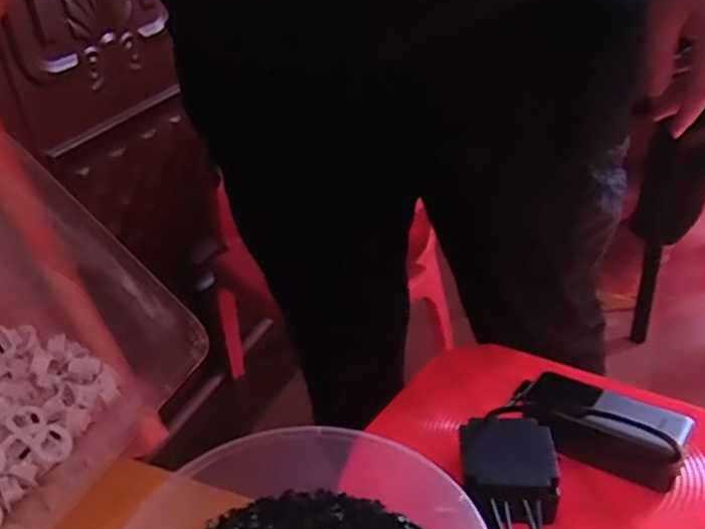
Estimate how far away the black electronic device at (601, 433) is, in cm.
59.4
